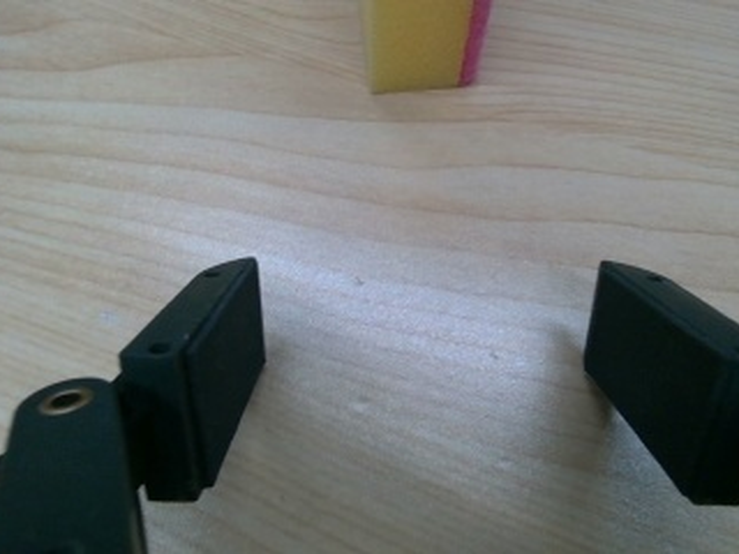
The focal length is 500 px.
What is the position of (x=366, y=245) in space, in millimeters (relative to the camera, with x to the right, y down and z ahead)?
(-1, -7, 121)

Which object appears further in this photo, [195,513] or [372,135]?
[372,135]

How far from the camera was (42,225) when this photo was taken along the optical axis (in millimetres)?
125

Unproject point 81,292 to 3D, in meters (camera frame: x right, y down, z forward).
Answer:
(-0.066, 0.003, 0.116)

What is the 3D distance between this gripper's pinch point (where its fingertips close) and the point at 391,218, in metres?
0.03

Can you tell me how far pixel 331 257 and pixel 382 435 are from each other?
1.67 inches

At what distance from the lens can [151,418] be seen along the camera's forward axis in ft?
0.22

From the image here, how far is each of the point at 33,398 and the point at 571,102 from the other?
0.14m

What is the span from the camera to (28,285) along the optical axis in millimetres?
117

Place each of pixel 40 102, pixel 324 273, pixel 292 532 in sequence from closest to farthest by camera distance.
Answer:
pixel 292 532, pixel 324 273, pixel 40 102

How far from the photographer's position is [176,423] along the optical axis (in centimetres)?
6.7

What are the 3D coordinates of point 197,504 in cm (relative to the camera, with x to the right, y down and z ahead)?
(-3.2, 4.3, 9.5)

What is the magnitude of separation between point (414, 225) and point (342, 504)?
0.212 ft

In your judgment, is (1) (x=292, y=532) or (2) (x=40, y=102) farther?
(2) (x=40, y=102)

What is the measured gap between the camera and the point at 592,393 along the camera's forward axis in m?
0.10

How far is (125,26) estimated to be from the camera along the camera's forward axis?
16.0 cm

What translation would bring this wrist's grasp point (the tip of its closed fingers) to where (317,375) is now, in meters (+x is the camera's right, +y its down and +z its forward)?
(-0.023, 0.012, -0.006)

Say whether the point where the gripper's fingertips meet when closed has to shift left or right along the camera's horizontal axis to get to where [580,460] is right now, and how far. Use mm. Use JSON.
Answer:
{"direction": "right", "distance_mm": 30}

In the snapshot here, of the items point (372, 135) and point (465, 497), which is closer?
point (465, 497)

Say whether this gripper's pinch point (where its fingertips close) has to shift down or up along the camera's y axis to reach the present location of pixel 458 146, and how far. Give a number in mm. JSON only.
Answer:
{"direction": "up", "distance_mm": 44}

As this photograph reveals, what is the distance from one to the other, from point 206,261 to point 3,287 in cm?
4.6

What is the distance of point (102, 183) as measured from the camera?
0.13 meters

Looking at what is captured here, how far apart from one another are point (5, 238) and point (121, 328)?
0.134 ft

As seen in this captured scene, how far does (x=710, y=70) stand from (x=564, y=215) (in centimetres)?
7.6

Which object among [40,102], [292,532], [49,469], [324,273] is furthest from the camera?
[40,102]

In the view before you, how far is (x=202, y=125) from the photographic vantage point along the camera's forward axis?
0.14m

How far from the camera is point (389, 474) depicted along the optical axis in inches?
3.81
